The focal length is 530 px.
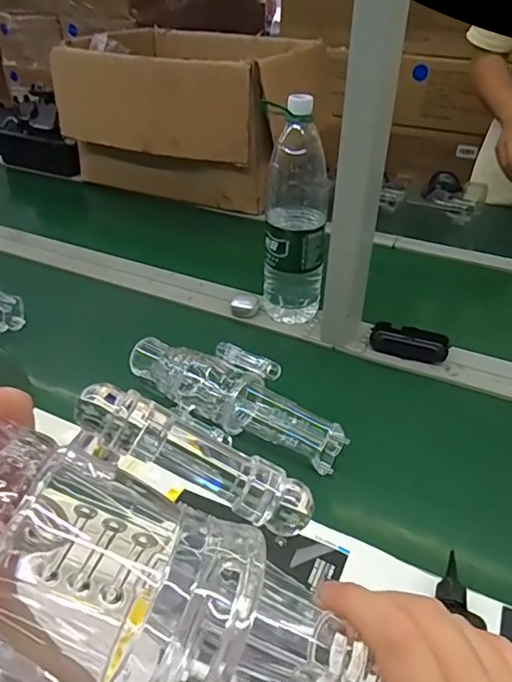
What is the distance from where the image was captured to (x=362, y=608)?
0.187 metres

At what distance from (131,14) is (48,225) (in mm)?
1237

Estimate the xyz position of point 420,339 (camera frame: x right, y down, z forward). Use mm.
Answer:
(244, -2, 785)

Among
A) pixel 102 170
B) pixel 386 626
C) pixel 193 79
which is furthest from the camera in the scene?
pixel 102 170

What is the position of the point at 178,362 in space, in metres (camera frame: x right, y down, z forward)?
(-0.098, 0.027, 0.667)

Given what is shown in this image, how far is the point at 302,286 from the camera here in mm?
833

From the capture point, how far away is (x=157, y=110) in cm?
110.2

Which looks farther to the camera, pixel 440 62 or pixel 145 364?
pixel 440 62

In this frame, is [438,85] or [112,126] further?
[438,85]

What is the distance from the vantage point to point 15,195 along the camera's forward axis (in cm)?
147.5

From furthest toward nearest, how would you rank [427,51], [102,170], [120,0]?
[120,0] > [427,51] > [102,170]

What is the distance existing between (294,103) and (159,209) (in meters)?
0.746

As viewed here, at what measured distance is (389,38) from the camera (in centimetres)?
57.1

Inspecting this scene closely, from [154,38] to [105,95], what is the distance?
0.385 meters

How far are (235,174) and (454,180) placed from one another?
0.495m

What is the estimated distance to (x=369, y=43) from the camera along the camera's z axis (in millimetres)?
565

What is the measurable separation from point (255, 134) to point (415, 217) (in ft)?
1.311

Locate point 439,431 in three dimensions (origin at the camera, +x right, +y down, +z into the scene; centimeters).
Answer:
(33.9, 16.8, 97.8)

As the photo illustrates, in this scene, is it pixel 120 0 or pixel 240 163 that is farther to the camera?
pixel 120 0

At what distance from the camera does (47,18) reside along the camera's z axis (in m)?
2.344

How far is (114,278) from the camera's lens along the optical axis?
1044mm

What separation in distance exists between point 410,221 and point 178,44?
2.626 ft

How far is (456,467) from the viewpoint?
3.196ft
